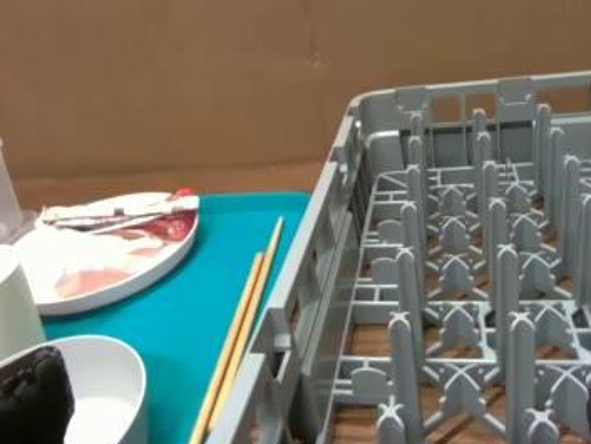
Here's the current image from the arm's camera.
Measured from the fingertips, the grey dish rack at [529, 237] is 0.349 metres away.
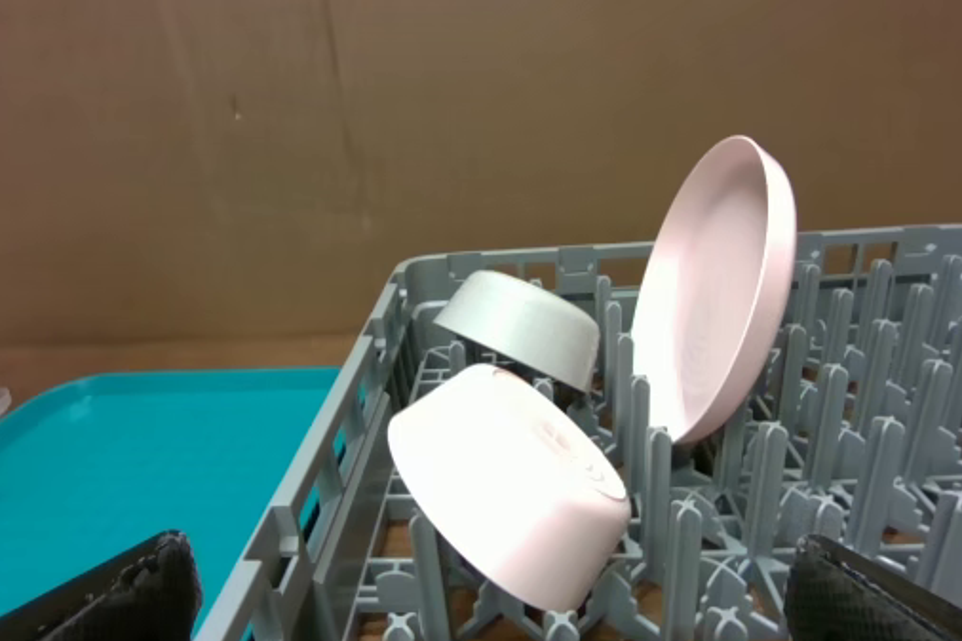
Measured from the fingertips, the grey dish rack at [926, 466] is 0.362 metres away.
